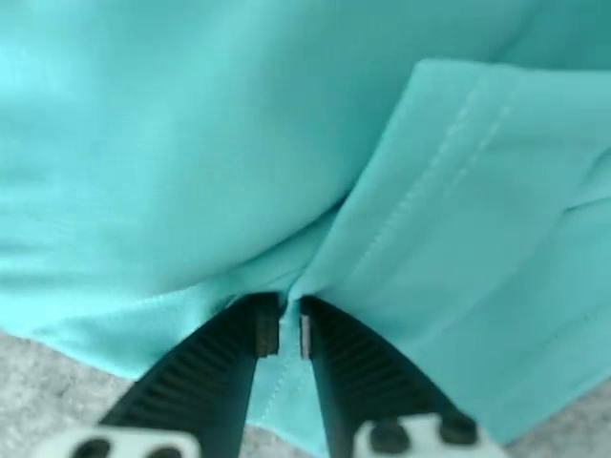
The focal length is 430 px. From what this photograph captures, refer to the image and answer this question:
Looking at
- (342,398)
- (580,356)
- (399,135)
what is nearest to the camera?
(342,398)

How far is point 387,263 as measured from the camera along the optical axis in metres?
0.121

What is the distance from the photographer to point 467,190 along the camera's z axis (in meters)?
0.113

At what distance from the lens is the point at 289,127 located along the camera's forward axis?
4.24 inches

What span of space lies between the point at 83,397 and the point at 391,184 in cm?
11.4

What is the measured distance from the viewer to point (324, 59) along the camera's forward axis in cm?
10.2

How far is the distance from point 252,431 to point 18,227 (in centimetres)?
9.4

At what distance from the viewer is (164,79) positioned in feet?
0.342

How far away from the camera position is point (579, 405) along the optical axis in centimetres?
14.3

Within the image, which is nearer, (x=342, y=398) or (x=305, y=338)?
(x=342, y=398)

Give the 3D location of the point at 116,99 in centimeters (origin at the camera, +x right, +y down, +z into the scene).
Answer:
(-4.6, -3.2, 10.6)

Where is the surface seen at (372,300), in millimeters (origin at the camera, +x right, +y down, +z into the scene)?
(20, 20, 125)

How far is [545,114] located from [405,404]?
0.075 meters

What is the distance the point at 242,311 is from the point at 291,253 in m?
0.021

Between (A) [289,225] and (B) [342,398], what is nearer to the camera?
(B) [342,398]

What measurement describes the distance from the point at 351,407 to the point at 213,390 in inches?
1.10

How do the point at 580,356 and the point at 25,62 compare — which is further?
the point at 580,356

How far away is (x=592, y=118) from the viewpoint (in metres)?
0.104

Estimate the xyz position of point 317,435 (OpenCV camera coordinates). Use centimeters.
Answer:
(0.4, 6.6, 13.9)

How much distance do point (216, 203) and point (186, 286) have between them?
0.092 feet

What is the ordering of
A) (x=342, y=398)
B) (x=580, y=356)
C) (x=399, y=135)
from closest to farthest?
(x=342, y=398)
(x=399, y=135)
(x=580, y=356)

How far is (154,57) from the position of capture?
0.103 metres

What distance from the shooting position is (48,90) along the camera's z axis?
0.104m
